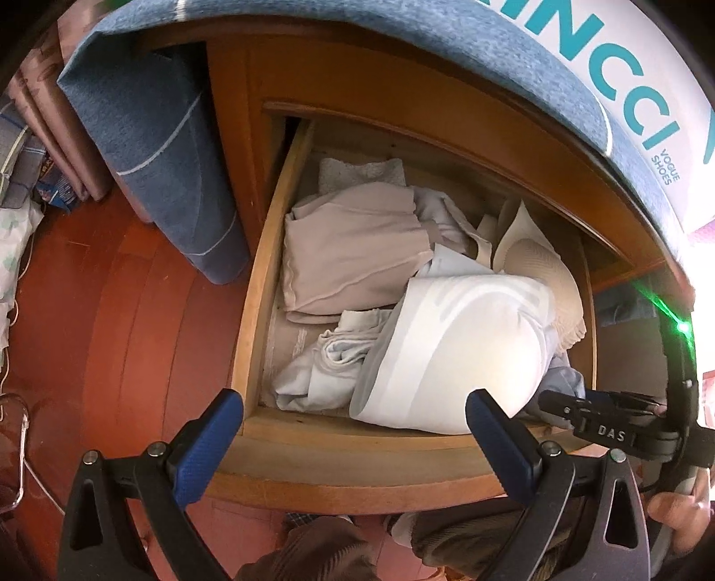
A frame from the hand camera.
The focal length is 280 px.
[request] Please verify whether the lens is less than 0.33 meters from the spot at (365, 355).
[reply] yes
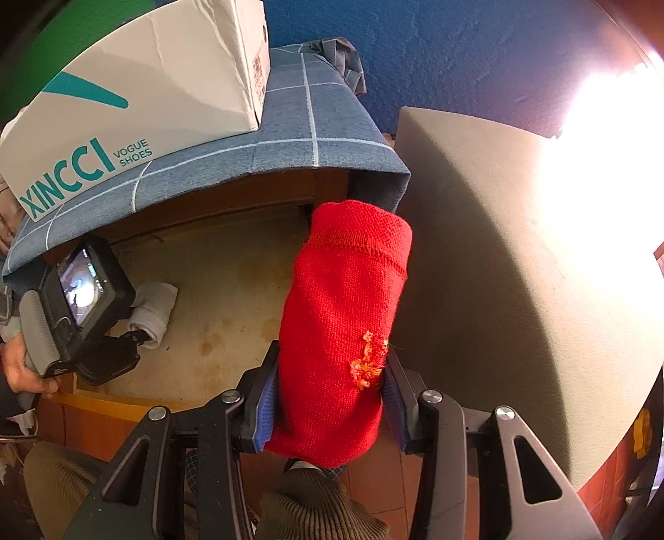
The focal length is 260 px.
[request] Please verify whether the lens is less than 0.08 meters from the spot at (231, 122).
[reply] no
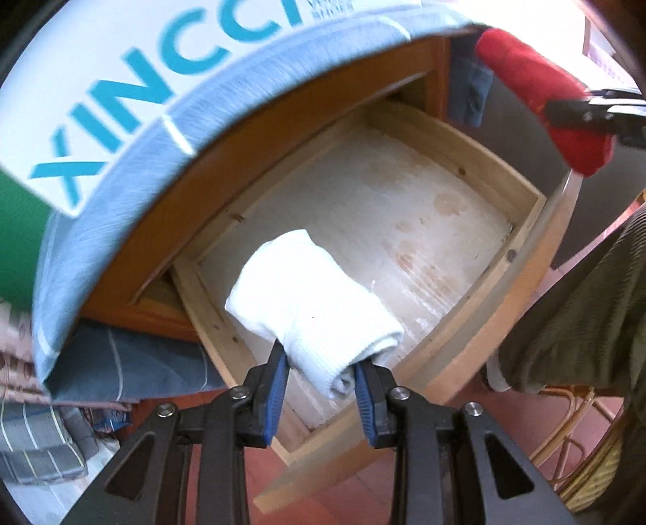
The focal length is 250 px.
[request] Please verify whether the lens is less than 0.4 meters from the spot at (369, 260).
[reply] yes
